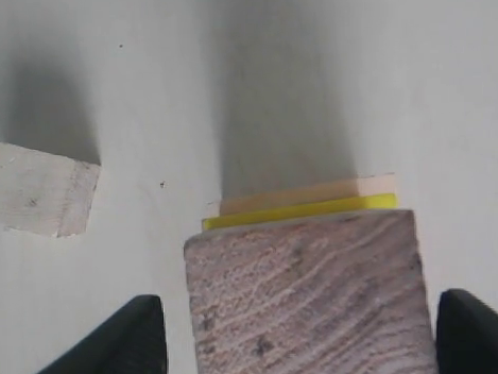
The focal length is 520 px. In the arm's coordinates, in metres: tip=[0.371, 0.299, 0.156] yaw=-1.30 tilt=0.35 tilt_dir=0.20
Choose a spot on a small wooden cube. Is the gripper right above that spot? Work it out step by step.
Small wooden cube: at (37, 192)
Where the gripper would land: (301, 331)
Offset right in the image: about -0.119 m
Offset up in the image: about 0.027 m
Image right, in the arm's axes = (cos(yaw), sin(yaw)) = (cos(-1.30), sin(-1.30)) = (0.267, -0.964)
Image up, in the arm's axes = (-sin(yaw), cos(yaw)) = (0.964, 0.267)
Move = offset right * image right + offset up * image up = -0.119 * (0.267, -0.964) + 0.027 * (0.964, 0.267) = (-0.006, 0.122) m
Goal = tip + move = (0.371, 0.299) + (-0.006, 0.122) = (0.365, 0.421) m
Distance to move = sqrt((-0.006)^2 + 0.122^2) = 0.122 m
Lined up (within 0.02 m)? 0.122 >= 0.02, so no
